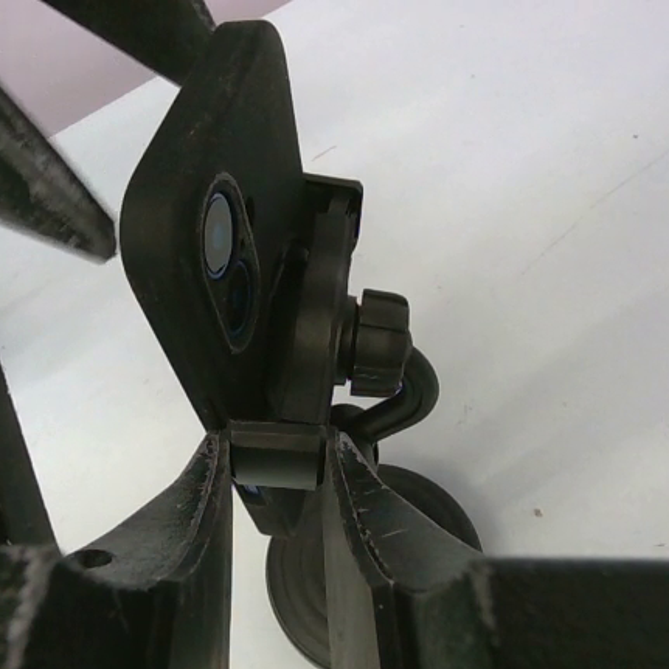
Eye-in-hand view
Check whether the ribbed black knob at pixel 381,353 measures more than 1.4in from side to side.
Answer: No
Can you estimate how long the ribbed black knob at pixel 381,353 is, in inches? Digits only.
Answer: 1.1
